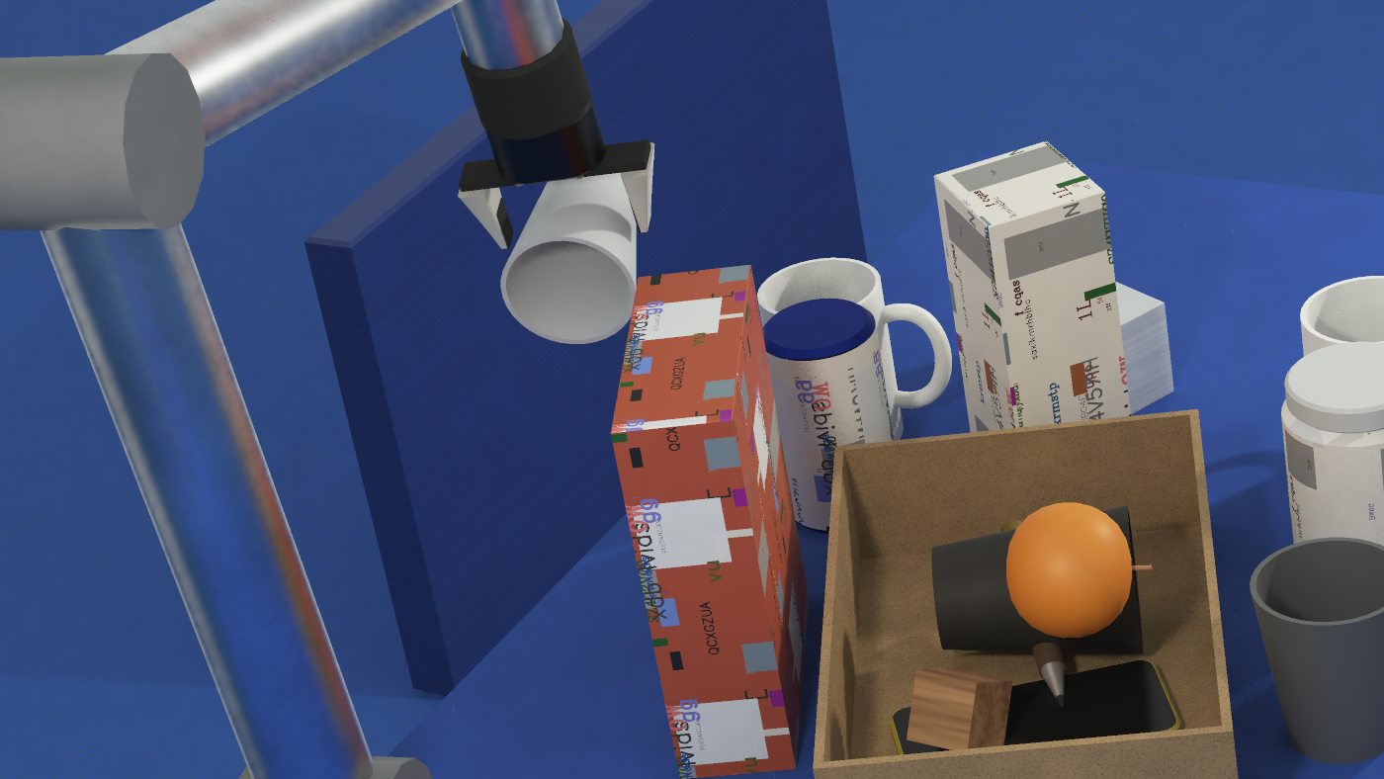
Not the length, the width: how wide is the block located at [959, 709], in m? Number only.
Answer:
0.05
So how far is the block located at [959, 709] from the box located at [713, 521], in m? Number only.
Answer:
0.16
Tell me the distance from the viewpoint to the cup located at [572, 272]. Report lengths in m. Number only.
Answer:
1.98
